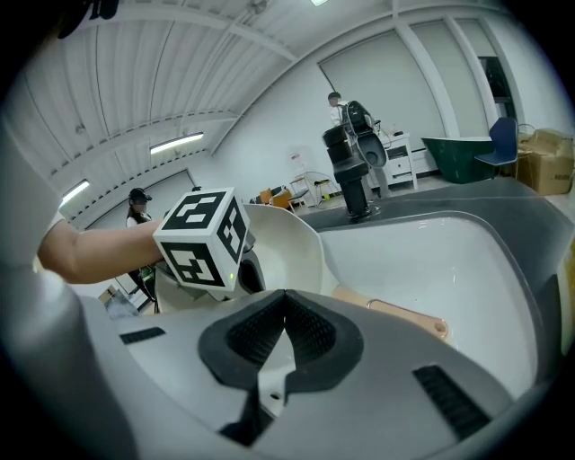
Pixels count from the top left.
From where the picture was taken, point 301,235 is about 1 foot away.
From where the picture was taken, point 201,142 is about 11 feet away.
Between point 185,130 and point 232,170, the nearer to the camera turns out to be point 185,130.
